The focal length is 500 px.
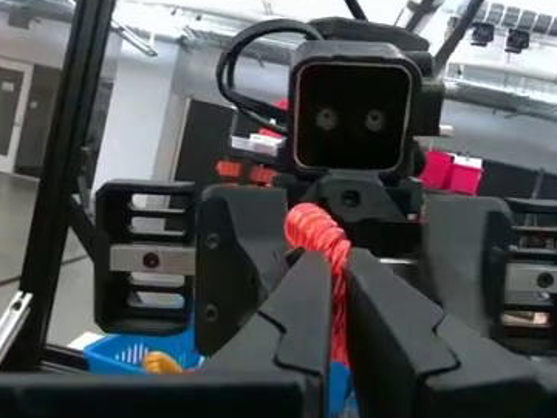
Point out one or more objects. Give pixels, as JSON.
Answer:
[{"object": "orange ring", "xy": [316, 237]}]

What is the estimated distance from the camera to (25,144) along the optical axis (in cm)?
489.4

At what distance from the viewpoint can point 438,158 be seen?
2.189 metres

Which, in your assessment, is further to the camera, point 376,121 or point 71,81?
point 71,81

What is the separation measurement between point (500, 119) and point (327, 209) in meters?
4.755

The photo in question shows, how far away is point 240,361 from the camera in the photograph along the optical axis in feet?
0.200

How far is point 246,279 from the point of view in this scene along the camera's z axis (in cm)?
16.5

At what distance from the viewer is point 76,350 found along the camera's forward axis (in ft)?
2.334

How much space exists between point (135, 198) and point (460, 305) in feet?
0.396

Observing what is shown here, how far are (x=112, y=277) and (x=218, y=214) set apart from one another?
0.182ft

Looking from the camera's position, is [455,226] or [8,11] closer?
[455,226]

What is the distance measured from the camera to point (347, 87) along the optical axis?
7.31 inches

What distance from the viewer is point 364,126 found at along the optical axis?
19.2 cm

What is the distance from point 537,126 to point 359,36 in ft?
15.769

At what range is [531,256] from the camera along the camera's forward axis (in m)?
0.184

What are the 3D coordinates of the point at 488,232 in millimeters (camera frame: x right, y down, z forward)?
(69, 8, 162)

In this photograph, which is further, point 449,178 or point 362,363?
point 449,178

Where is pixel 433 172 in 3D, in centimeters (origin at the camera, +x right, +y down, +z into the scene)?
(69.2, -16.3, 219.2)
